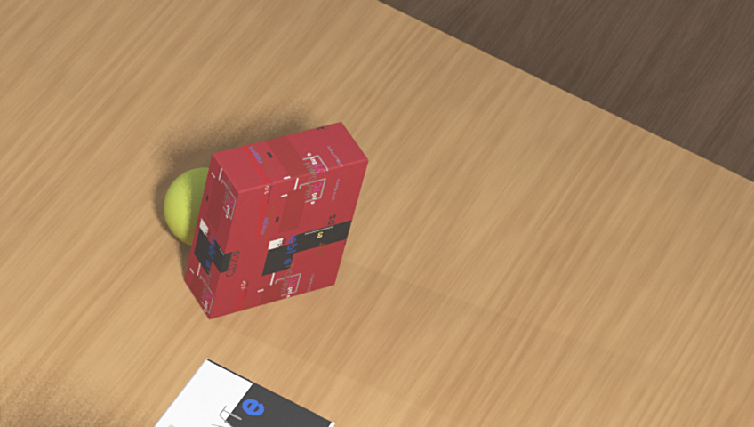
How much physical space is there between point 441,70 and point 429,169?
0.259 feet

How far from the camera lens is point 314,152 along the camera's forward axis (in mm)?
1417

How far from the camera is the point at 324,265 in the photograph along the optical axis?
1.47m

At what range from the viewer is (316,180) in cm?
141.2

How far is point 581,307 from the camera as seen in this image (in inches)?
59.36

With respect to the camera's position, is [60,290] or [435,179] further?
[435,179]

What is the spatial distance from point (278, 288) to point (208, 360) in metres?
0.30

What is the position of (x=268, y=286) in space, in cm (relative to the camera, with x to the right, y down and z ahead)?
(-5.3, 3.6, 145.4)

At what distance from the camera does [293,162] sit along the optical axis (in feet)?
4.62

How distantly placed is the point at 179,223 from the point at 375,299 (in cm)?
10.6

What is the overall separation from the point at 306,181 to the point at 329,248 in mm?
60

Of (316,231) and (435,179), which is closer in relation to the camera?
(316,231)

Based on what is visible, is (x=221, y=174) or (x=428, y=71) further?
(x=428, y=71)

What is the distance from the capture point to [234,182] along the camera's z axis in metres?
1.39

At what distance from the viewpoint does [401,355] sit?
146.0cm

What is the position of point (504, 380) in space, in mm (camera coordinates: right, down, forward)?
(63, 82, 1462)

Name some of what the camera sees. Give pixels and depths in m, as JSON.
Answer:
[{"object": "box", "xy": [275, 219], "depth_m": 1.418}]

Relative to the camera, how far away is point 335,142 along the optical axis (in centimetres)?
142.4
